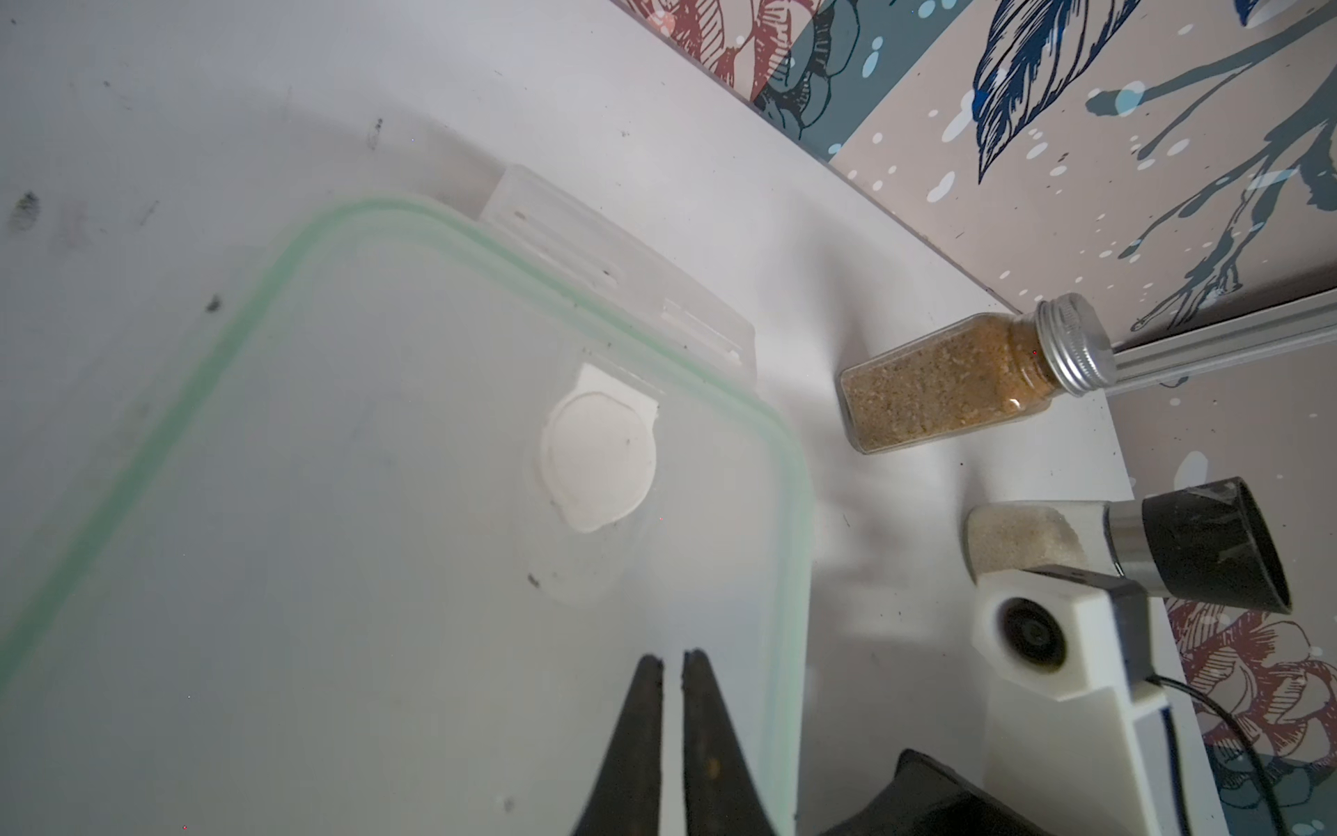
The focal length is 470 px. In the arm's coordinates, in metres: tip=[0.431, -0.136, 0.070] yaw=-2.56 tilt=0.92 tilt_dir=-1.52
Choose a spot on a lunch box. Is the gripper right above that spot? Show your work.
Lunch box: at (363, 507)
Going straight down, the gripper lands at: (537, 629)
Offset right in the picture ≈ -0.054 m
Offset up in the picture ≈ 0.036 m
Picture right, in the arm's axes = (cos(yaw), sin(yaw)) = (cos(-2.56), sin(-2.56)) = (-0.836, -0.549)
Picture up, in the arm's axes = (-sin(yaw), cos(yaw)) = (0.549, -0.836)
Move = offset right × picture right + offset up × picture up = -0.054 × (-0.836, -0.549) + 0.036 × (0.549, -0.836) = (0.065, 0.000) m
New position = tip + move = (0.431, -0.136) + (0.065, 0.000) = (0.496, -0.136) m
Length of the move = √(0.065² + 0.000²) = 0.065 m
Lined up (within 0.02 m)? 0.065 ≥ 0.02, so no
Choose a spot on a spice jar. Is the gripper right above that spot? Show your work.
Spice jar: at (955, 384)
Going straight down, the gripper lands at: (537, 629)
Offset right in the picture ≈ 0.183 m
Offset up in the picture ≈ 0.098 m
Picture right, in the arm's axes = (cos(yaw), sin(yaw)) = (cos(-2.56), sin(-2.56)) = (-0.836, -0.549)
Picture up, in the arm's axes = (-sin(yaw), cos(yaw)) = (0.549, -0.836)
Move = offset right × picture right + offset up × picture up = 0.183 × (-0.836, -0.549) + 0.098 × (0.549, -0.836) = (-0.099, -0.182) m
New position = tip + move = (0.431, -0.136) + (-0.099, -0.182) = (0.332, -0.318) m
Length of the move = √((-0.099)² + (-0.182)²) = 0.207 m
Lined up (within 0.02 m)? 0.207 ≥ 0.02, so no
